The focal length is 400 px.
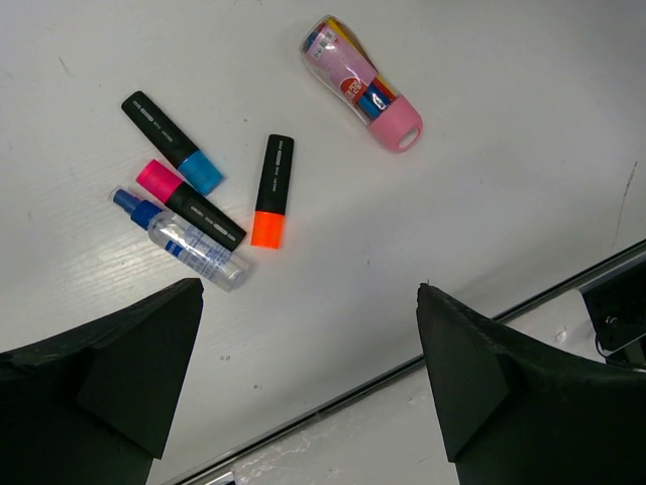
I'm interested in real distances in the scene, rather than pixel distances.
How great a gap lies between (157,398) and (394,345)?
316 millimetres

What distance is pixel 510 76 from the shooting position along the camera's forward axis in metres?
0.413

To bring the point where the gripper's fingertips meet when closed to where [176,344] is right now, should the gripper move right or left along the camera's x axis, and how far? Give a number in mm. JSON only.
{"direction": "left", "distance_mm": 40}

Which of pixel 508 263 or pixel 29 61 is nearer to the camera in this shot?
pixel 29 61

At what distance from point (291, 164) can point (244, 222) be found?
0.229 ft

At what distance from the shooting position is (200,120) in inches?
14.28

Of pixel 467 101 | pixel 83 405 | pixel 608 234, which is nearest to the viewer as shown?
pixel 83 405

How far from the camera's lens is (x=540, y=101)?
42.0 centimetres

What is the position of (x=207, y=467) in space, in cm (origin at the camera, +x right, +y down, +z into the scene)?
(-10.9, 20.9, 37.2)

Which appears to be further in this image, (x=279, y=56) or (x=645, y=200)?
(x=645, y=200)

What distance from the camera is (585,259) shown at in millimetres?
434

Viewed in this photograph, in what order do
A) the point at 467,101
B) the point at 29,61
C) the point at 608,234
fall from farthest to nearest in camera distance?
1. the point at 608,234
2. the point at 467,101
3. the point at 29,61

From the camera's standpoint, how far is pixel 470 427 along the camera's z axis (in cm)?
9.4

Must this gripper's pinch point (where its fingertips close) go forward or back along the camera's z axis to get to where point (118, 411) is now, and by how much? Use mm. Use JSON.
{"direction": "back", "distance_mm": 59}

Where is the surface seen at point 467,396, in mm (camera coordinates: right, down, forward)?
(35, 36, 95)

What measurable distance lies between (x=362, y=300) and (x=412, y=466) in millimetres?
178

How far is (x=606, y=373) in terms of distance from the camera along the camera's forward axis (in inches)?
2.52

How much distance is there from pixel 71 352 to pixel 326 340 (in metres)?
0.322

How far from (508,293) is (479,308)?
36 millimetres

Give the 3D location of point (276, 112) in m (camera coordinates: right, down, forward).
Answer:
(-0.044, -0.126, 0.374)

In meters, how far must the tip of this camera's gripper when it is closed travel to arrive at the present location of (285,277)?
0.232

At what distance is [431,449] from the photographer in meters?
0.403

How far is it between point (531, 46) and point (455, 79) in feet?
0.314

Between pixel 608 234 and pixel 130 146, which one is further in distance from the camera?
pixel 608 234

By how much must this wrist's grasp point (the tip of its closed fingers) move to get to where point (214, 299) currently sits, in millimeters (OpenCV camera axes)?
(-95, 33, 219)

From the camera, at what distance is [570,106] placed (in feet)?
1.397

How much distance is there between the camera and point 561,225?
427 millimetres
